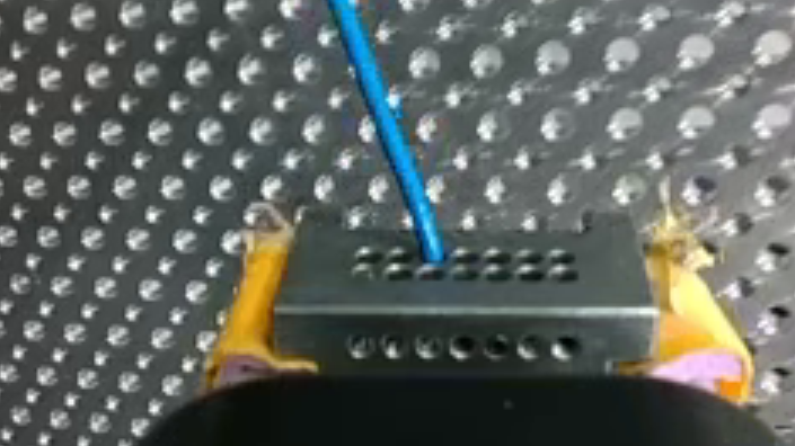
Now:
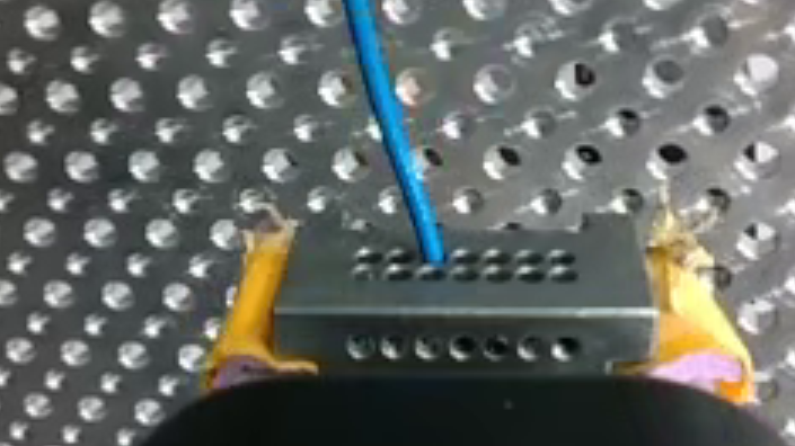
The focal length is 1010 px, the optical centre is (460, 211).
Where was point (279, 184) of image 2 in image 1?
hidden
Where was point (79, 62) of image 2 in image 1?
hidden
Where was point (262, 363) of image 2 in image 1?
on the gripper
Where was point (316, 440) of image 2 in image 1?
on the gripper
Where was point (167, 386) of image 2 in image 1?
out of view
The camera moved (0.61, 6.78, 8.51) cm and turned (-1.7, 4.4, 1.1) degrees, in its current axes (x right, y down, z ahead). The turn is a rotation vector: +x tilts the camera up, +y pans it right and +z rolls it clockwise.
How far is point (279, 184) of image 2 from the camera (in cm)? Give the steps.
In image 1: hidden, so can't triangulate
Depth by eye: about 26.4 cm
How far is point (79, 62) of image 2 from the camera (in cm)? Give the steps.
In image 1: hidden, so can't triangulate
Depth by eye: about 26.5 cm
